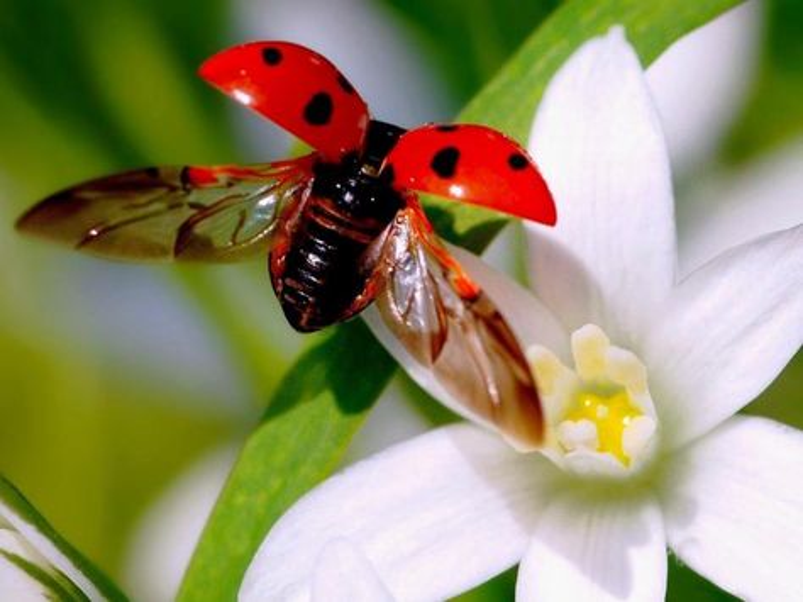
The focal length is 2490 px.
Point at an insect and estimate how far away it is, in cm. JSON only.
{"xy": [332, 224], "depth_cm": 8.1}
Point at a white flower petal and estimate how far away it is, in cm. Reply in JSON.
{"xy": [602, 192], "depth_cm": 8.3}
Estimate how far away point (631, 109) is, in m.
0.08
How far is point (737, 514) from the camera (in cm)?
7.9
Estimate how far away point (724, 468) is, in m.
0.08
